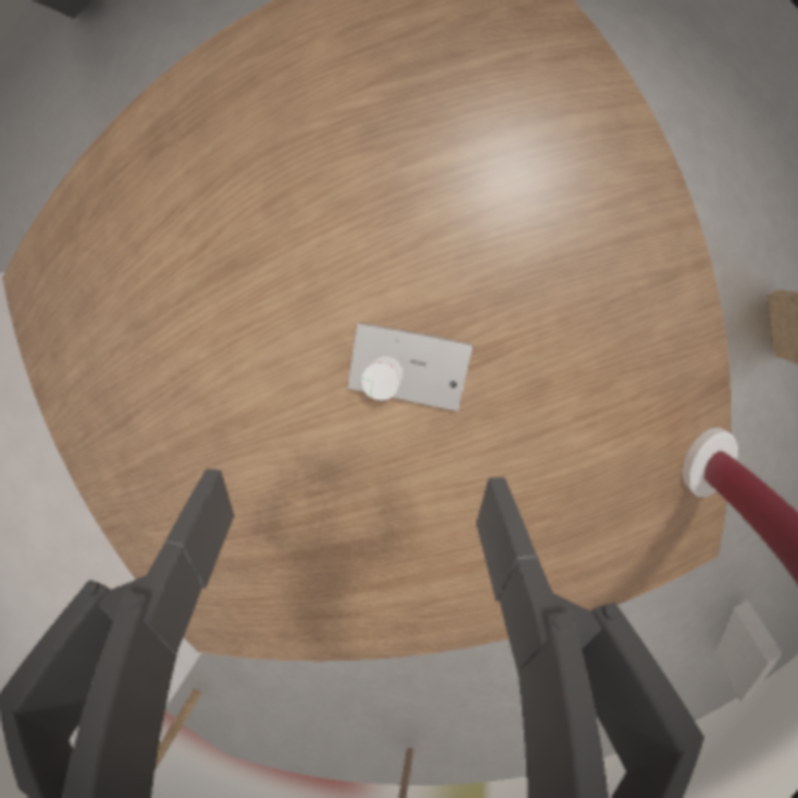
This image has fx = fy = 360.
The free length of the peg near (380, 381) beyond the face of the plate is 33 millimeters.
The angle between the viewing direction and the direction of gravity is 18 deg.
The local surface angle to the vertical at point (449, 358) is 90 deg.
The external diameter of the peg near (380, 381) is 33 millimeters.
